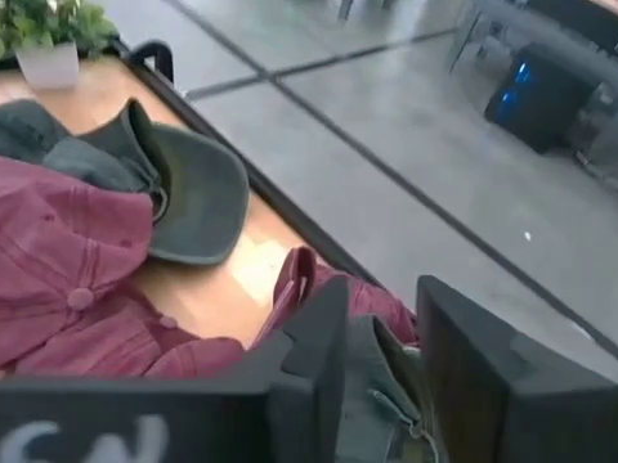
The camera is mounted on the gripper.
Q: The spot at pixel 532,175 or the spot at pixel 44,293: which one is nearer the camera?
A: spot at pixel 44,293
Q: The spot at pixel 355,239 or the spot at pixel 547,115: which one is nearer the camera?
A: spot at pixel 355,239
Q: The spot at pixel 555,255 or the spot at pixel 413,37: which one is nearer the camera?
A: spot at pixel 555,255
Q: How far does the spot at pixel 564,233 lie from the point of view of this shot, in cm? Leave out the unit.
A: 214
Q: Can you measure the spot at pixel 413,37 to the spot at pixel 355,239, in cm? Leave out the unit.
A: 252
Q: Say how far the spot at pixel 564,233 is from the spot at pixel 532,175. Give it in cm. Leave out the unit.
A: 47
